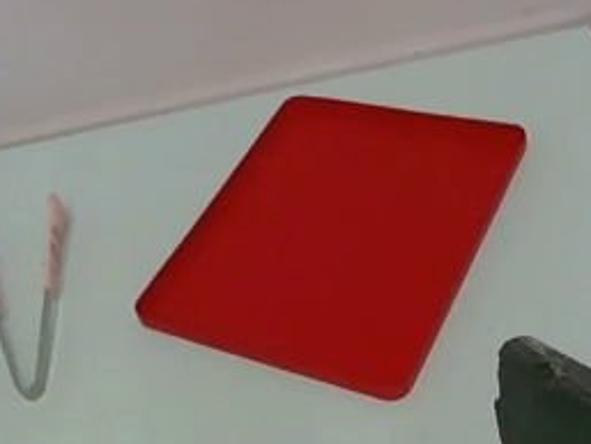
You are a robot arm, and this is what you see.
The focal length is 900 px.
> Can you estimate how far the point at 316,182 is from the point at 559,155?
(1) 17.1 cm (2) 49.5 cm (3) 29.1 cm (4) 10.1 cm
(1)
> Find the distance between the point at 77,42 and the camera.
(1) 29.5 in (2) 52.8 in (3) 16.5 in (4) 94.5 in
(1)
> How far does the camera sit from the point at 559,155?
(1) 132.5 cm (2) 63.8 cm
(2)
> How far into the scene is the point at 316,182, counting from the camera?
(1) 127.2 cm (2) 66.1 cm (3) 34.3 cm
(2)
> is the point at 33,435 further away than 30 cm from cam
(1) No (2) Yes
(2)
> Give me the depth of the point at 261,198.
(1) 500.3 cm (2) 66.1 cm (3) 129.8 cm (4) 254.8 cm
(2)
